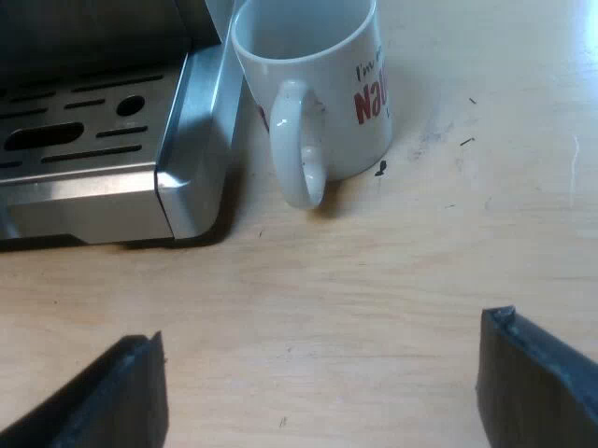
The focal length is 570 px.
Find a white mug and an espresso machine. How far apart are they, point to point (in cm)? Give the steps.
White mug: pixel (283, 37), depth: about 34.9 cm
Espresso machine: pixel (121, 89), depth: about 37.3 cm
Gap in the image plane: about 10.9 cm
Depth gap = 37.3 - 34.9 = 2.4 cm
Straight-line distance = sqrt(gap in the image plane^2 + depth gap^2) = sqrt(10.9^2 + 2.4^2) = 11.2 cm
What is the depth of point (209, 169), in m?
0.337
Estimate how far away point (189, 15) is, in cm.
37.4
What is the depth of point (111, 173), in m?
0.328
